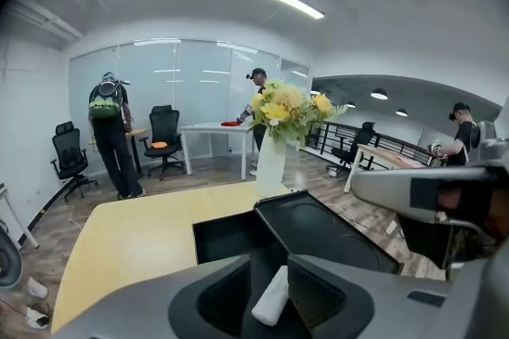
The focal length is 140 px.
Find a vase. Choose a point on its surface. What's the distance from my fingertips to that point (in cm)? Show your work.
Where the fingertips would meet: pixel (280, 252), depth ≈ 11.0 cm
Vase: pixel (273, 152), depth ≈ 30.8 cm
Ahead = object depth − fingertip depth = 30.8 − 11.0 = 19.8 cm
Right of the fingertips ≈ -0.1 cm
Down from the fingertips ≈ -13.4 cm
Total distance = √(ahead² + right² + down²) = √(19.8² + (-0.1)² + (-13.4)²) = 23.9 cm
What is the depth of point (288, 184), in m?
2.036
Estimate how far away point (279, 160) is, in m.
0.319
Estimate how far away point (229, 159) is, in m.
2.745
